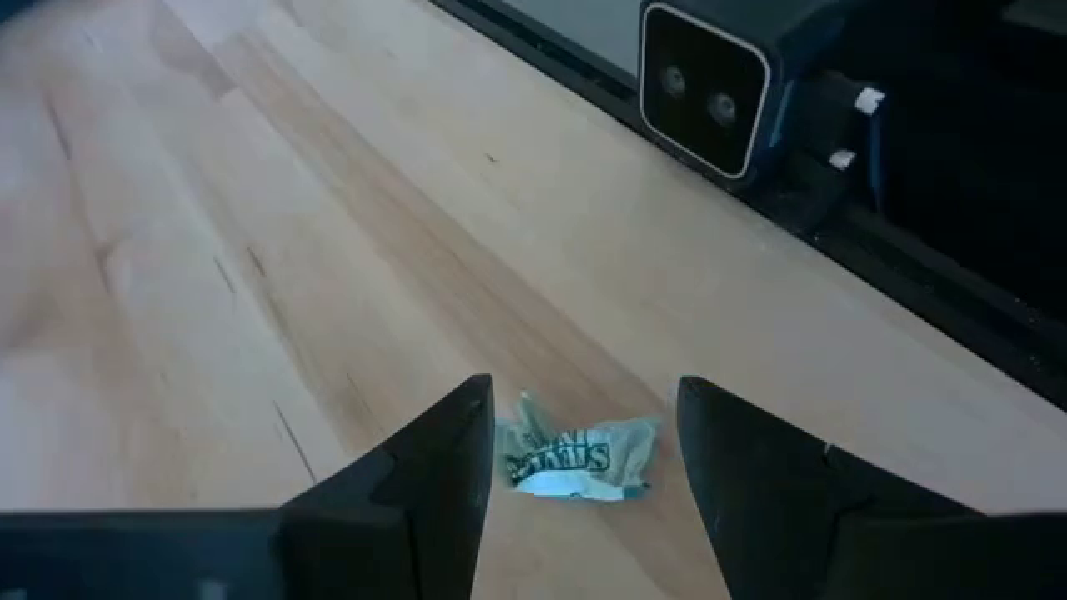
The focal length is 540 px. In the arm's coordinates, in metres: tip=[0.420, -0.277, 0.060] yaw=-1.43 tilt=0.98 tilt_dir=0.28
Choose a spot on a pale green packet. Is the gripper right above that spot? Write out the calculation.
Pale green packet: pixel (579, 464)
Spot straight below the gripper: (605, 454)
Gap right in the picture ≈ -0.006 m
Gap up in the picture ≈ -0.002 m
Picture right, in the arm's axes = (cos(yaw), sin(yaw)) = (cos(-1.43), sin(-1.43)) = (0.140, -0.990)
Picture up, in the arm's axes = (-sin(yaw), cos(yaw)) = (0.990, 0.140)
Move = gap right × picture right + gap up × picture up = -0.006 × (0.140, -0.990) + (-0.002) × (0.990, 0.140) = (-0.003, 0.006) m
Target = tip + move = (0.420, -0.277) + (-0.003, 0.006) = (0.417, -0.271) m
Distance to move = √((-0.003)² + 0.006²) = 0.007 m
Lined up (within 0.02 m)? 0.007 < 0.02, so yes
